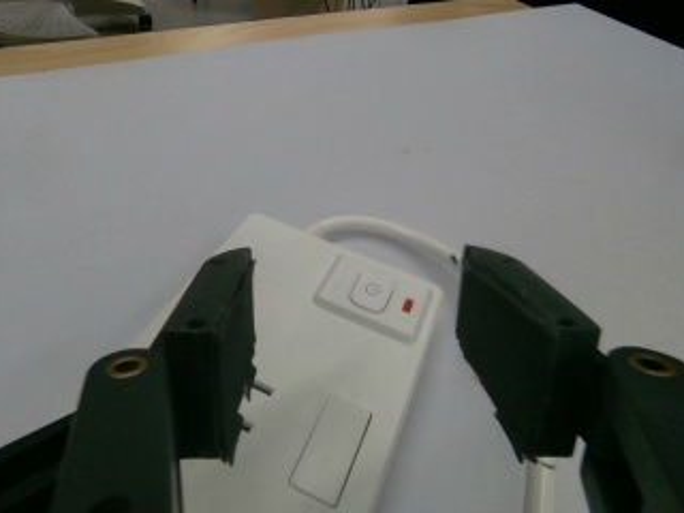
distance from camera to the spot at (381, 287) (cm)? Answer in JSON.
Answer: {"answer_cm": 17.3}
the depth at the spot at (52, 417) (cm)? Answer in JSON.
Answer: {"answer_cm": 14.5}
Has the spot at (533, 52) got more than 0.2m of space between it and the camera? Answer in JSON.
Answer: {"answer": true}
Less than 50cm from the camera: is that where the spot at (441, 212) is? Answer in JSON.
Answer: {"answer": true}
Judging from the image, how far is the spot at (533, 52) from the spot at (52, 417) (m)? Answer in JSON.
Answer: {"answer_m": 0.482}
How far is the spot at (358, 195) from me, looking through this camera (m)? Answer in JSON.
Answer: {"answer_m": 0.253}
